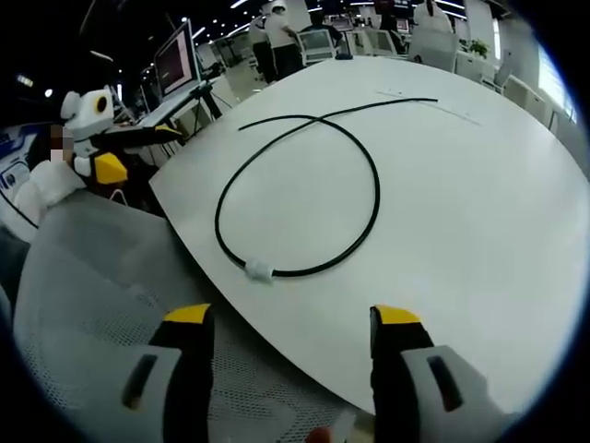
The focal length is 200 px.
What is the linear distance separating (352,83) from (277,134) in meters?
0.343

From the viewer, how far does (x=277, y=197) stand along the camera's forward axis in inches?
10.75

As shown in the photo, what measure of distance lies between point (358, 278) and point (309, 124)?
1.041 feet

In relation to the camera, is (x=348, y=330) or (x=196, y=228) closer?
(x=348, y=330)

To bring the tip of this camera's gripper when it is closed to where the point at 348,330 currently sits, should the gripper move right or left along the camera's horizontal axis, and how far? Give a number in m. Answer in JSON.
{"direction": "right", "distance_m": 0.045}

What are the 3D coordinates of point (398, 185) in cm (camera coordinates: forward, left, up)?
(22.9, -13.8, 4.9)

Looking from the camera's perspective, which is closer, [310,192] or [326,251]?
[326,251]

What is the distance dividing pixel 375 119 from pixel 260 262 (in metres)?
0.343

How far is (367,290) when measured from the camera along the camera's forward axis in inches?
6.83

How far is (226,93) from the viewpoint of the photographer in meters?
1.708

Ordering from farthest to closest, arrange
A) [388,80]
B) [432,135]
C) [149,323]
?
1. [388,80]
2. [432,135]
3. [149,323]

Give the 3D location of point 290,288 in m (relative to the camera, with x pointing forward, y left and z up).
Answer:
(0.197, 0.005, -0.069)

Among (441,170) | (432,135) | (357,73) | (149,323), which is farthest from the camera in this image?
(357,73)

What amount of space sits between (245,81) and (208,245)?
472.5cm

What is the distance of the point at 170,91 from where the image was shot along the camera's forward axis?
0.502 meters

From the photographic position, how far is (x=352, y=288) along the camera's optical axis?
17.9 centimetres

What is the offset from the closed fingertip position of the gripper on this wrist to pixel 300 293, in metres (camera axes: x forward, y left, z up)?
(0.065, -0.002, -0.011)

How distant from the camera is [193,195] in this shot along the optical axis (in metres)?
0.344

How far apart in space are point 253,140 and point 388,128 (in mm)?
278

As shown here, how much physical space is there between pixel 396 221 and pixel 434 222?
50 millimetres

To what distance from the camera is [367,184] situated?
0.245 metres

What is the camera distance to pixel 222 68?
13.093 feet

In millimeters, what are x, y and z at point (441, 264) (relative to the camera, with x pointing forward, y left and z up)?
(160, -155, -45)

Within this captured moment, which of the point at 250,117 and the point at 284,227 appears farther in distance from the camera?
the point at 250,117

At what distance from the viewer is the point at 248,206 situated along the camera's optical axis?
28.1cm

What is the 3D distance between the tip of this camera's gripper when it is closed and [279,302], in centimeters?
7.2

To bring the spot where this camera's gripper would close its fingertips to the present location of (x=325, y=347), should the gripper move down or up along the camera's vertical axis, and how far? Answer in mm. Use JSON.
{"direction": "down", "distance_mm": 55}
